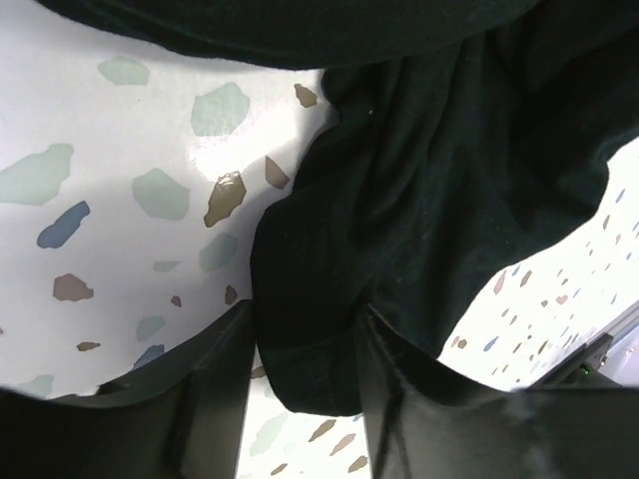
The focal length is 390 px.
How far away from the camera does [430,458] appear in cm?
5.4

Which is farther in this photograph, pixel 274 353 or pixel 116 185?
pixel 274 353

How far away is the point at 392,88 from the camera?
0.126m

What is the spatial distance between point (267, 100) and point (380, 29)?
0.150ft

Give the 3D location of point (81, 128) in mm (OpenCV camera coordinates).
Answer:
(-62, -29, 98)

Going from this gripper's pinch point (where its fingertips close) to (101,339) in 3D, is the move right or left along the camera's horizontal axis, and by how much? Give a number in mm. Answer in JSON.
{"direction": "left", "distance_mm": 64}

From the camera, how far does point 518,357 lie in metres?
0.372

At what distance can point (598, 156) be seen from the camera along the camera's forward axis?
153 mm

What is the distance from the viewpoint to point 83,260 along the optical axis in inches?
4.38

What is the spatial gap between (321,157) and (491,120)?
75 millimetres

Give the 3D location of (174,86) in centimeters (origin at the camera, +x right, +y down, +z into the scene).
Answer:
(-4.2, -4.3, 10.6)

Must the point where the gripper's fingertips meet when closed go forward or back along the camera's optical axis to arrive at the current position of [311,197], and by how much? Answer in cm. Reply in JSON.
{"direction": "back", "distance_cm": 1.9}

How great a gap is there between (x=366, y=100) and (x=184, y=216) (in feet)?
0.230

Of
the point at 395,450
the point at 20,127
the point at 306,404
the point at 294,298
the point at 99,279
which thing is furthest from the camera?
the point at 306,404

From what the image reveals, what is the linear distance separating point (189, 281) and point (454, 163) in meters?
0.109

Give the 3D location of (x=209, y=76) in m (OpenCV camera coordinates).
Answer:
(-0.033, -0.047, 0.110)

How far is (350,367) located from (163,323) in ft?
0.237

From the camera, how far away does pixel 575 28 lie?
137 mm

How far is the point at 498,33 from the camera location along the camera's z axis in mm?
144

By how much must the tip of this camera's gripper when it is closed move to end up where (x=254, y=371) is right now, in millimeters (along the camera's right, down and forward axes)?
(-23, 32, 22)

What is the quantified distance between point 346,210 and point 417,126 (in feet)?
0.124

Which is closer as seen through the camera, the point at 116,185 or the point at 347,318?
the point at 116,185

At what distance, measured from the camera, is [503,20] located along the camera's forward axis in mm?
106

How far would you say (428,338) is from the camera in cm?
17.1

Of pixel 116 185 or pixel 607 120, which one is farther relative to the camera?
pixel 607 120

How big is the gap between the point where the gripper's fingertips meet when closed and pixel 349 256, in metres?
0.028

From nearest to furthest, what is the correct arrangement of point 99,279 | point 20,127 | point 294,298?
point 20,127 → point 99,279 → point 294,298
